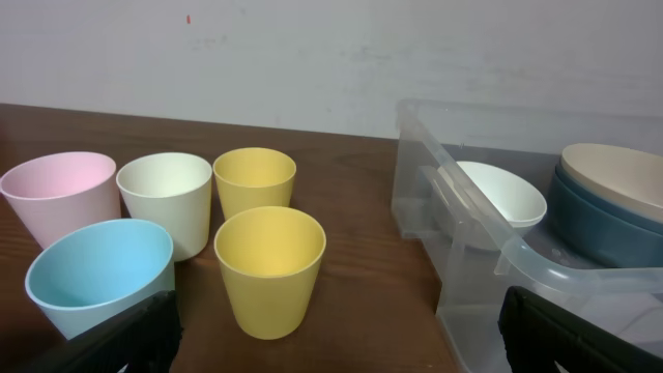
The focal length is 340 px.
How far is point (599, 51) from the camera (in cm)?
53.9
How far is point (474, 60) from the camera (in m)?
0.544
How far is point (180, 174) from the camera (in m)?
0.327
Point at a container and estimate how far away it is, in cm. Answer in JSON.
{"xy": [512, 138], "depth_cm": 40.3}
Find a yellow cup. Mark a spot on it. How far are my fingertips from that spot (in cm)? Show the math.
Where the fingertips would meet: pixel (330, 306), depth ≈ 9.5 cm
Yellow cup: pixel (270, 241), depth ≈ 27.3 cm
Forward = object depth − fingertip depth = 27.3 − 9.5 = 17.8 cm
Right of the fingertips ≈ -5.0 cm
Down from the fingertips ≈ 1.1 cm
Distance = √(forward² + right² + down²) = √(17.8² + (-5.0)² + 1.1²) = 18.5 cm
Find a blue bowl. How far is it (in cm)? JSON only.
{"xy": [615, 242], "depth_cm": 33.8}
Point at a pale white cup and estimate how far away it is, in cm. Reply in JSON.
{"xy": [164, 180], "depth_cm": 32.5}
